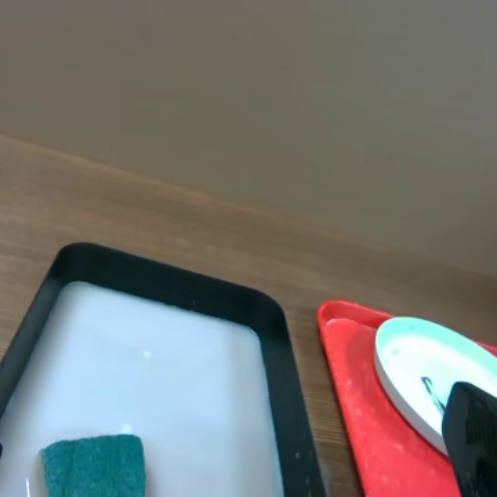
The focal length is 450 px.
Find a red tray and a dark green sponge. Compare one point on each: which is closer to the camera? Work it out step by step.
Red tray: pixel (403, 467), depth ≈ 32.5 cm
Dark green sponge: pixel (93, 467), depth ≈ 21.2 cm
Depths: 21.2 < 32.5
Closer to the camera: dark green sponge
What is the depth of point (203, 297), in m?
0.383
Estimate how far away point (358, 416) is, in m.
0.352
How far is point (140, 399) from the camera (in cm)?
29.4
